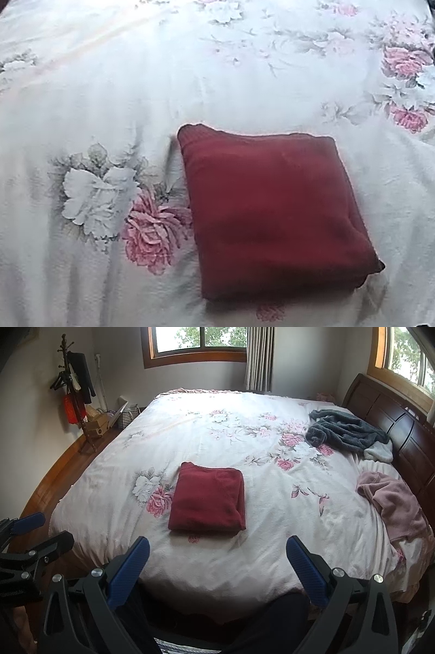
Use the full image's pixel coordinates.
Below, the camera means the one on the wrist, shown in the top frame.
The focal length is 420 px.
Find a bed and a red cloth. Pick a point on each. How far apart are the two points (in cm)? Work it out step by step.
Bed: pixel (113, 78), depth ≈ 83.2 cm
Red cloth: pixel (276, 218), depth ≈ 56.5 cm
Offset across the image ≈ 44.1 cm
Depth offset = 83.2 − 56.5 = 26.7 cm
Total distance = √(offset across the image² + depth offset²) = √(44.1² + 26.7²) = 51.6 cm
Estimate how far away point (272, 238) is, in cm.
54.6
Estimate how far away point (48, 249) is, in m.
0.541
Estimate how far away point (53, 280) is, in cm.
51.4
